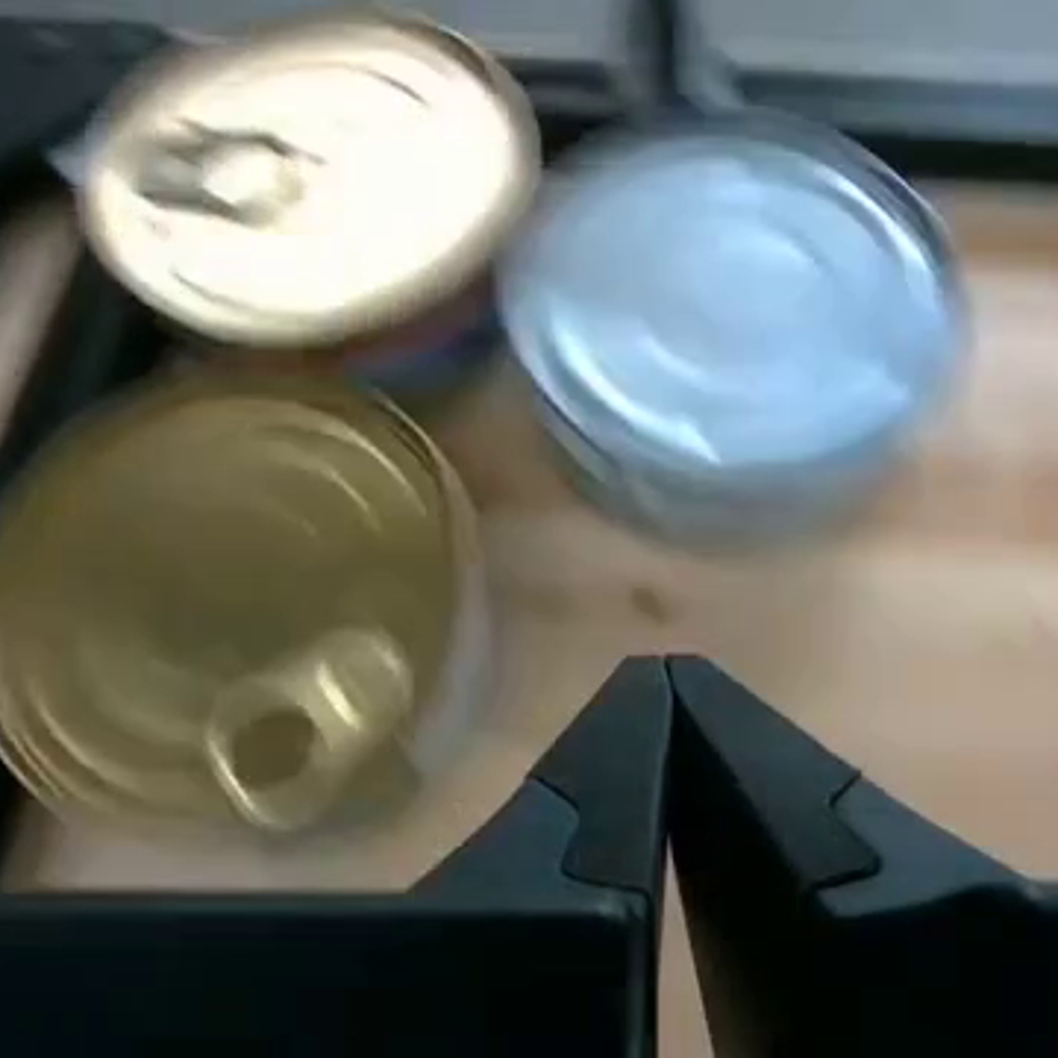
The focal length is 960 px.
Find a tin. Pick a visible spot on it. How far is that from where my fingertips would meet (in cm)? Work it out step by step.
Where the fingertips would meet: pixel (673, 704), depth ~ 11.0 cm
Tin: pixel (230, 656), depth ~ 15.5 cm
Forward = object depth - fingertip depth = 15.5 - 11.0 = 4.5 cm
Right of the fingertips ~ -6.8 cm
Down from the fingertips ~ 0.0 cm
Distance = sqrt(forward**2 + right**2 + down**2) = sqrt(4.5**2 + (-6.8)**2 + 0.0**2) = 8.2 cm
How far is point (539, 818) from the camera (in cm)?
6.7
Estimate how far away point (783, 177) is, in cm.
19.2
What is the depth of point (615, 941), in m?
0.035
